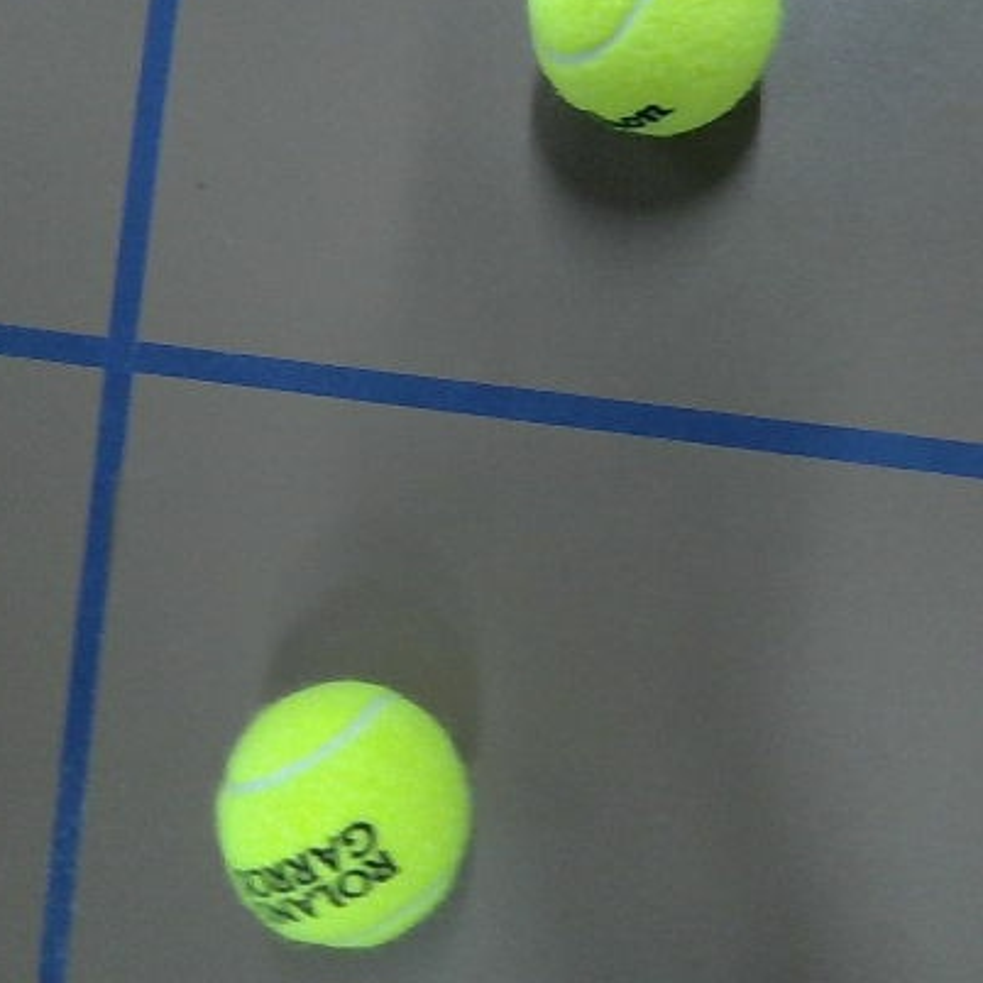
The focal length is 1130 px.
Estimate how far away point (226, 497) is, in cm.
36.0
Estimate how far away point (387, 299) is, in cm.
35.3
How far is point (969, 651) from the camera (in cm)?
32.6
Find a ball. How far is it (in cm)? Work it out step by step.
Location: (346, 786)
Edges: (216, 814), (468, 814)
Size in pixels = 468 - 216 = 252 px
Physical size ≈ 6.7 cm
Depth = focal length × physical size / size in pixels = 1130 × 6.7 / 252 = 30.0 cm
